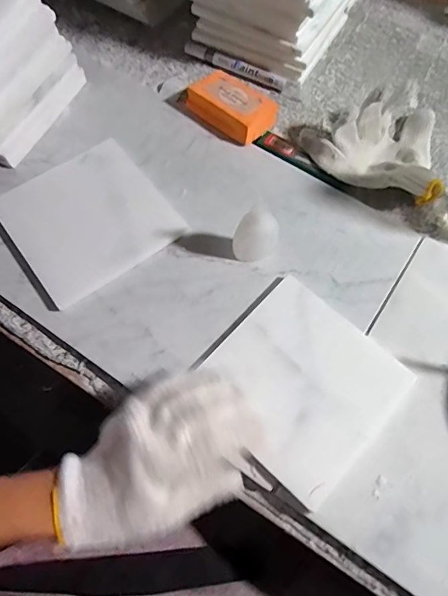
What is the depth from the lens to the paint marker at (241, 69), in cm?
57.6
